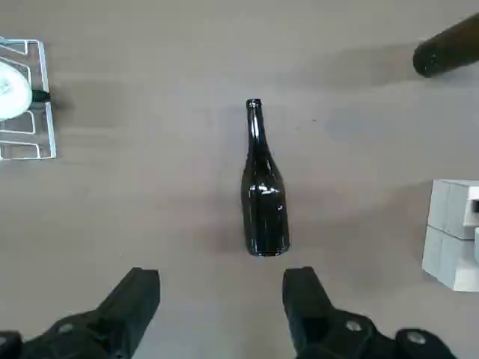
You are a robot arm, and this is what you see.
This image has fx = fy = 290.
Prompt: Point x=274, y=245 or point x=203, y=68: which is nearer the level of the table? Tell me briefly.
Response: Point x=203, y=68 is lower.

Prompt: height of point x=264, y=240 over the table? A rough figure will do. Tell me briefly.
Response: It's 3 in up.

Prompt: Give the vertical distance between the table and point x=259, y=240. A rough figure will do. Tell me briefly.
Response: Its height is 3 in.

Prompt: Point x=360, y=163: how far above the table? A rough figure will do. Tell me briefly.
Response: Its height is 0 in.

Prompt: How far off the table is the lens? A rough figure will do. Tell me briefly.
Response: The camera is at 24 in.

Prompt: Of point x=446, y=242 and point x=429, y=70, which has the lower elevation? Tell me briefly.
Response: Point x=429, y=70 is lower.

